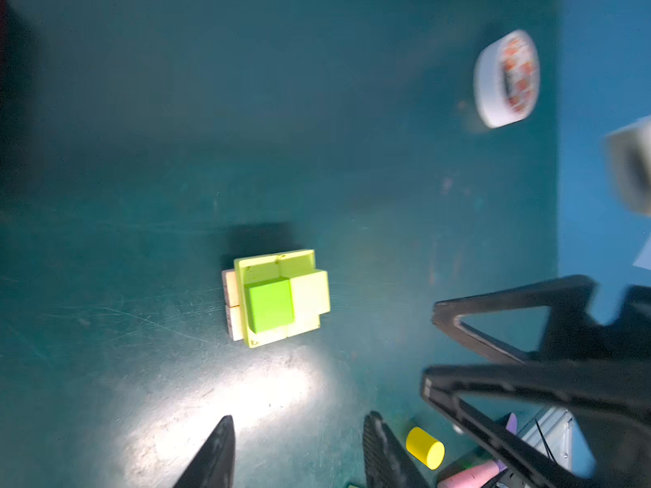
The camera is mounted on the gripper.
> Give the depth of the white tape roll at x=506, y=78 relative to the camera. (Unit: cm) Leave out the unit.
39.1
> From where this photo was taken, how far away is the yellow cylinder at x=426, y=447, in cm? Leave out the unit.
31.2
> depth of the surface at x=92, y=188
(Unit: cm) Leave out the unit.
16.2
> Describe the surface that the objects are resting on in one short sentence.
The objects rest on a dark green, slightly scratched and shiny surface.
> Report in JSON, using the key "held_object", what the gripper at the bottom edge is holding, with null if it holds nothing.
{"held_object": null}
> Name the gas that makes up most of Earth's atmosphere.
Nitrogen
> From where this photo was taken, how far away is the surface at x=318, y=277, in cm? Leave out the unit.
20.6
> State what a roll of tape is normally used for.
Sticking or sealing things
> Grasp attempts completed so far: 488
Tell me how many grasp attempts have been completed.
488 grasp attempts
